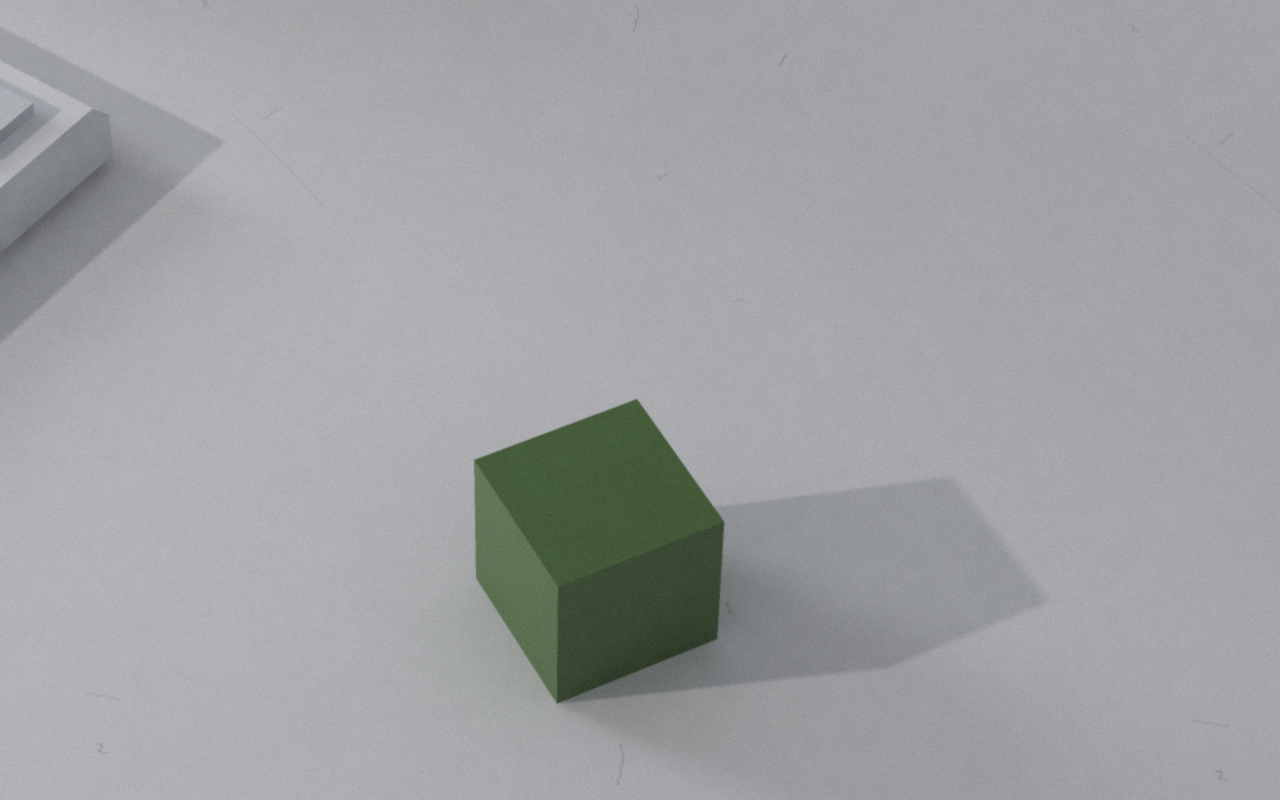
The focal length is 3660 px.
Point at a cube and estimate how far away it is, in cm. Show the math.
Pixel: (597, 549)
Endpoints: (552, 430), (647, 666)
Apparent size = √((647 - 552)² + (666 - 430)²) = 254 px
Real size ≈ 4.2 cm
Distance from the camera = focal length · real size / apparent size = 3660 · 4.2 / 254 = 60.5 cm
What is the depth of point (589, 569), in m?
0.580
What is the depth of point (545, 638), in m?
0.593
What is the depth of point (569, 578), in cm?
57.9
